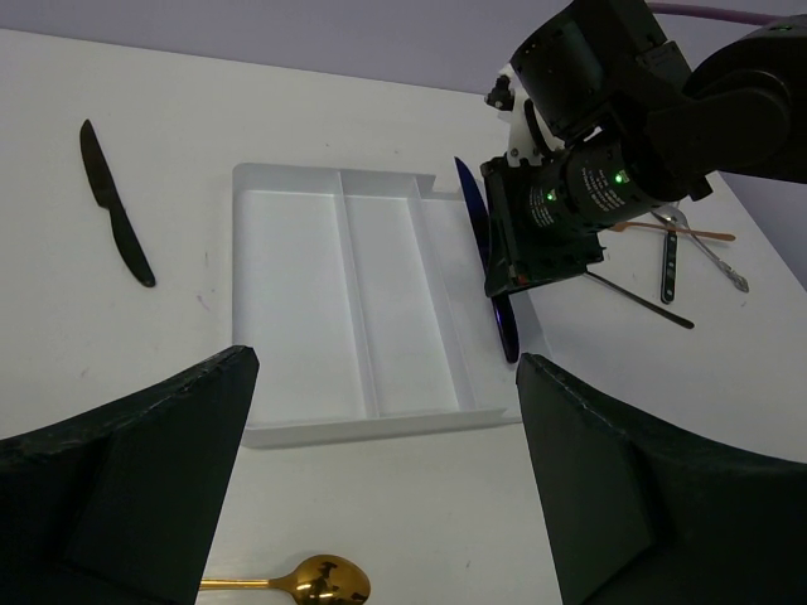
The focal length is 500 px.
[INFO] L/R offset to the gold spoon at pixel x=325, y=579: 4.3 cm to the left
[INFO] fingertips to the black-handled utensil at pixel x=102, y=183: 41.9 cm
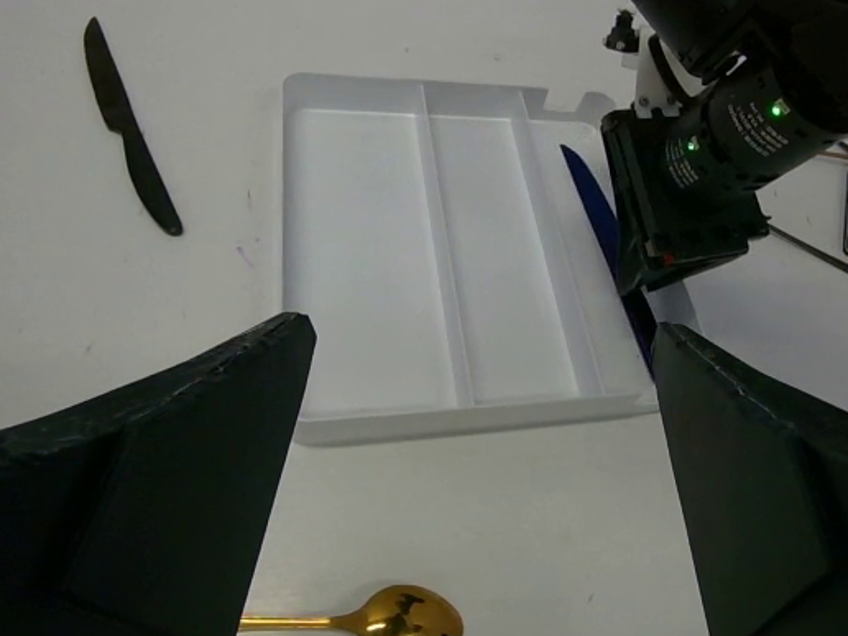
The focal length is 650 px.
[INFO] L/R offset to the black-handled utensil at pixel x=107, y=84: 27.7 cm to the left
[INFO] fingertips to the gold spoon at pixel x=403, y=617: 23.1 cm
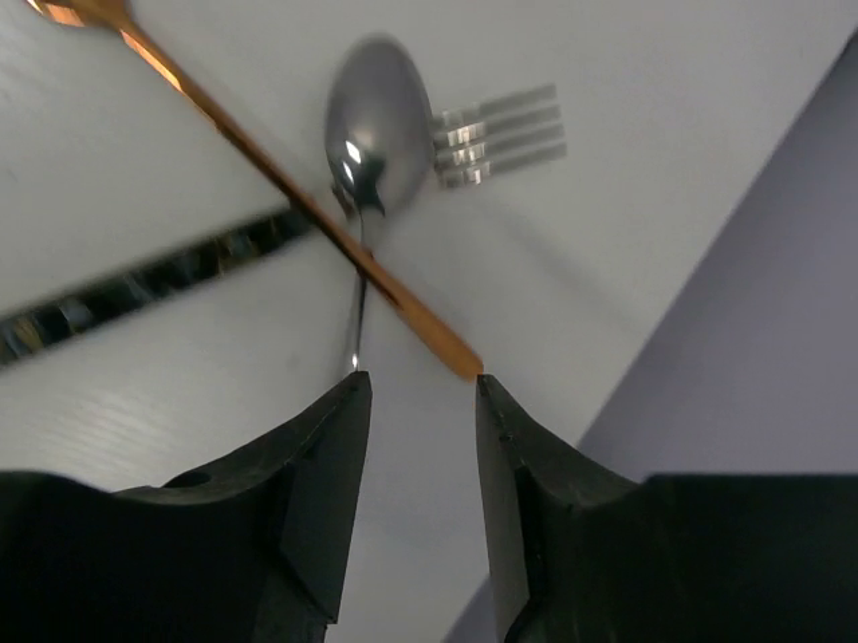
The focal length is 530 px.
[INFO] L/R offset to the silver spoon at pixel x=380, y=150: 1.4 cm to the left
